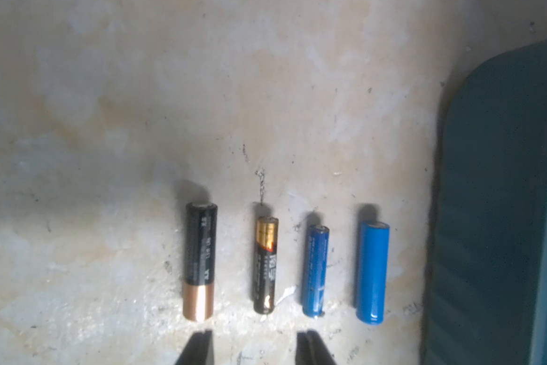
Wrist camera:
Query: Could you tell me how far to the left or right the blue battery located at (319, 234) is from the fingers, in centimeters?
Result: Right: 2.6 centimeters
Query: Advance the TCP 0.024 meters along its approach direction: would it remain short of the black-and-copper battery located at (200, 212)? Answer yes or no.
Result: Yes
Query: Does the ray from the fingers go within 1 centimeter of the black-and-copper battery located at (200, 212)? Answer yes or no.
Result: No
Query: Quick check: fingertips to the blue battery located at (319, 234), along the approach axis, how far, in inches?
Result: 2.4 inches
